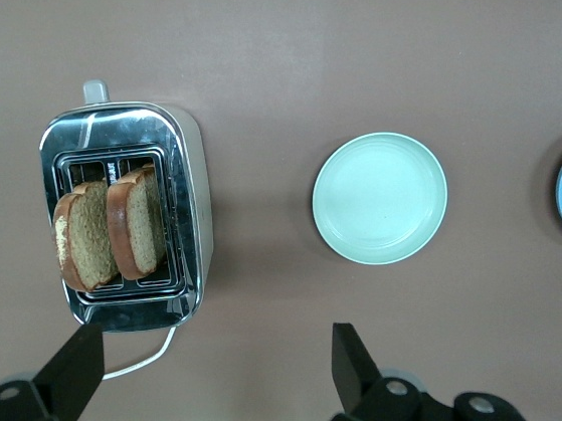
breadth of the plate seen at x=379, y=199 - 19.8 cm.
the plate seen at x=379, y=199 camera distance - 58.5 cm.
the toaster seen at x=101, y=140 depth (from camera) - 39.0 cm.
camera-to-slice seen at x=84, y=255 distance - 38.3 cm.
